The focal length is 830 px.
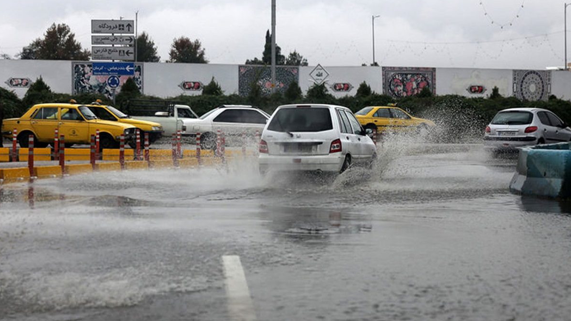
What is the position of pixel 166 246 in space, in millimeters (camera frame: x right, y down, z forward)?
(-1153, 835, 7983)

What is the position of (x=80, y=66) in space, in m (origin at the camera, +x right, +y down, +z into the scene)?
(-13.40, -6.13, 54.02)

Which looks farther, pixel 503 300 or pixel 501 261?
pixel 501 261

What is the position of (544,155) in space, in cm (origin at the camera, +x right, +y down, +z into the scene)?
(419, -8, 1339)

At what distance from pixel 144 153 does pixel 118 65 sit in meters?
9.14

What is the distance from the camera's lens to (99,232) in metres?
8.91

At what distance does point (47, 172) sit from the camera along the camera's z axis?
1808 centimetres

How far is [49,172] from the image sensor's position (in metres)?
18.1

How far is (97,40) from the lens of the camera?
32536mm

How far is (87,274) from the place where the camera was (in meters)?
6.63

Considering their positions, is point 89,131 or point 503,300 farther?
point 89,131

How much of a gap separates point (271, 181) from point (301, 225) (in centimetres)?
581

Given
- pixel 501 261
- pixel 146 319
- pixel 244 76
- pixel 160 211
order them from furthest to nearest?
1. pixel 244 76
2. pixel 160 211
3. pixel 501 261
4. pixel 146 319

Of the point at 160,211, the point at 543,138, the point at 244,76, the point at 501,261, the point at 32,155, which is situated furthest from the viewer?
the point at 244,76

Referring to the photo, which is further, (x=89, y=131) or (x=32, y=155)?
(x=89, y=131)

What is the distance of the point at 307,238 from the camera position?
8596 millimetres

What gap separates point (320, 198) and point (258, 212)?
1.99 metres

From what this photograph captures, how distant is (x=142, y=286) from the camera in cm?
620

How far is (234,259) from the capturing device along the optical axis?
7297 millimetres

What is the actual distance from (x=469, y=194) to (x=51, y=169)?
9.26 metres

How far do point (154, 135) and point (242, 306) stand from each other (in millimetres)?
22700

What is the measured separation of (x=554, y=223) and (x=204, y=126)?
19.9 metres

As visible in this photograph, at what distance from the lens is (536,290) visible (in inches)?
246
